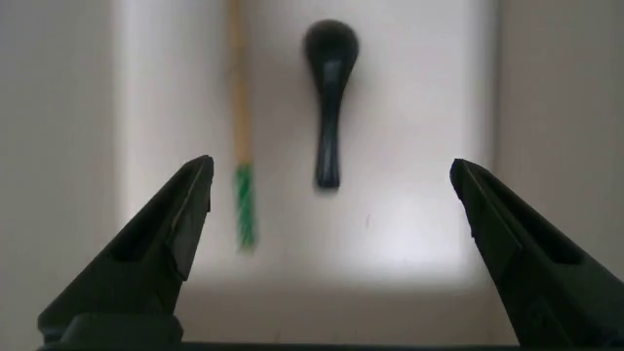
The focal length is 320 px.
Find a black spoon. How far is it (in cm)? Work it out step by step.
Position in the image: (330, 37)
Opposite edges: (331, 20), (331, 188)
Size in pixels = 188 - 20 = 168 px
Actual size ≈ 13.6 cm
Depth = focal length * actual size / size in pixels = 320 * 13.6 / 168 = 25.9 cm
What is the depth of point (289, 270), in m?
0.264
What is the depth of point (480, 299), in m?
0.263
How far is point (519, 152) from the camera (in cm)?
22.7
